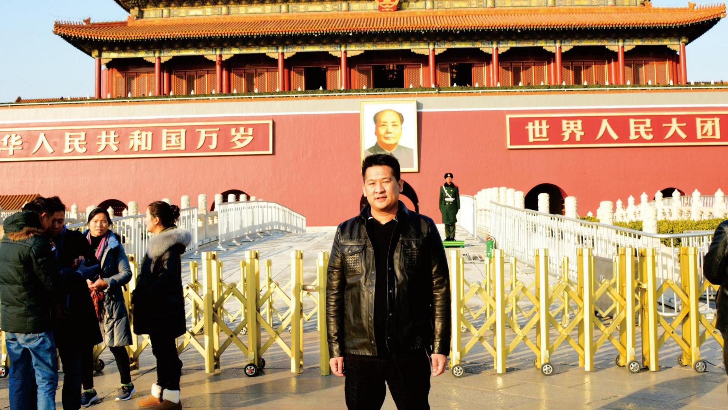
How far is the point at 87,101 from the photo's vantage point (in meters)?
23.6

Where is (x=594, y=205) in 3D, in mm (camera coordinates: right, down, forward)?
(7006, 6, 22227)

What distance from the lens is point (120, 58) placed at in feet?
87.2

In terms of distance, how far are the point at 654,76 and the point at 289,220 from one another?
14.1 metres

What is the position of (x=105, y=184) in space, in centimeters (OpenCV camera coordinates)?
(-802, -65, 2329)

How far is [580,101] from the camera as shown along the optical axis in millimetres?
22355

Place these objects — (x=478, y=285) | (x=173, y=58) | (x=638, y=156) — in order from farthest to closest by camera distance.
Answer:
1. (x=173, y=58)
2. (x=638, y=156)
3. (x=478, y=285)

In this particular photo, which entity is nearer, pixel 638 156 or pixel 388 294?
pixel 388 294

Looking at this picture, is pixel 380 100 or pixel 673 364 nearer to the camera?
pixel 673 364

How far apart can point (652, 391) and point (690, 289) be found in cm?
99

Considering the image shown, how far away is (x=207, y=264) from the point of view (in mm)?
5840

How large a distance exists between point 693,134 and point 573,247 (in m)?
14.7

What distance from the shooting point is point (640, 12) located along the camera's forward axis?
987 inches

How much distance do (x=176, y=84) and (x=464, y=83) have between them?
1044cm

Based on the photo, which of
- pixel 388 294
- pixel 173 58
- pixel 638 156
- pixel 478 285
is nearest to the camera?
pixel 388 294

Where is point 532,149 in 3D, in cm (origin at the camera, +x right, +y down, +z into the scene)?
(519, -171, 2256)

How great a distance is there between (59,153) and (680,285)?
70.2 feet

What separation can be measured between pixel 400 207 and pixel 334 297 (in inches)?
19.5

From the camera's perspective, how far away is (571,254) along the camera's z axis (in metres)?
9.97

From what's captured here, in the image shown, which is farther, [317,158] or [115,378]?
[317,158]

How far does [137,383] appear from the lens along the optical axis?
5.68 meters

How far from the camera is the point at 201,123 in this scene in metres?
23.1

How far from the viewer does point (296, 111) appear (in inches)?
907
